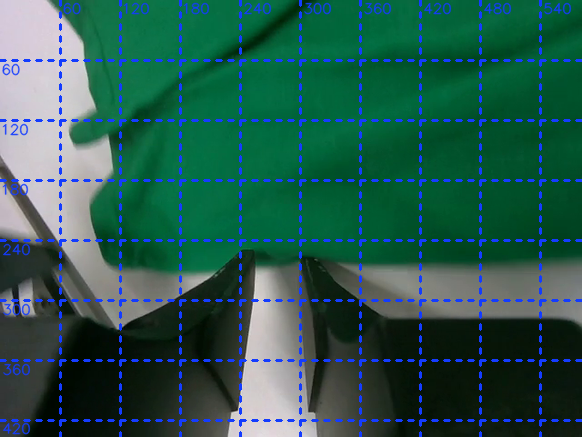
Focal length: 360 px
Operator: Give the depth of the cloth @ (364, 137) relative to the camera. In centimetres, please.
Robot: 11.7 cm or so.
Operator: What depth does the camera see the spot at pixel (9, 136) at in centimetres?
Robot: Close to 39.4 cm.
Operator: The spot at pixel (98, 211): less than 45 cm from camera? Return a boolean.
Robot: true
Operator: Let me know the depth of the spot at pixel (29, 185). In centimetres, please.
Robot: Approximately 37.7 cm.
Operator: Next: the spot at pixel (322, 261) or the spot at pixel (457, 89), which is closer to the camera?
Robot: The spot at pixel (457, 89), by the look of it.
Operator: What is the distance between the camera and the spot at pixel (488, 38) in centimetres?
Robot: I'd say 9.3 cm.
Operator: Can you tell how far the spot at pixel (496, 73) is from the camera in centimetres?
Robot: It's roughly 9.2 cm from the lens.
